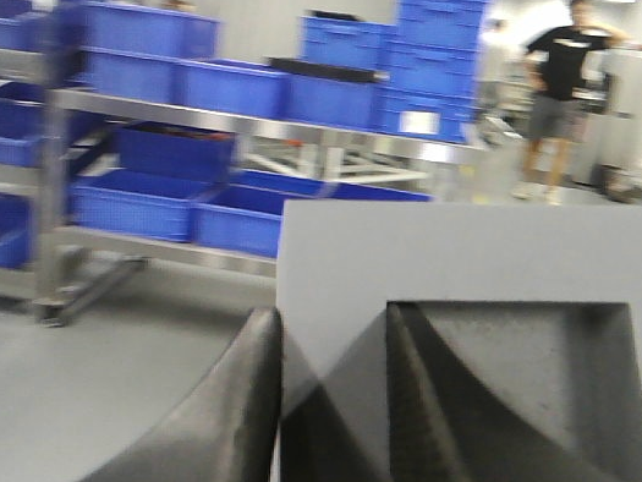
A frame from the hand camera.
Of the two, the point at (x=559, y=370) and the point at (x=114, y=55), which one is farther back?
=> the point at (x=114, y=55)
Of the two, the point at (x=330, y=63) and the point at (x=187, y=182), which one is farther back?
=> the point at (x=187, y=182)
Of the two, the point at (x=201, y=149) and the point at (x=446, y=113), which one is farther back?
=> the point at (x=201, y=149)
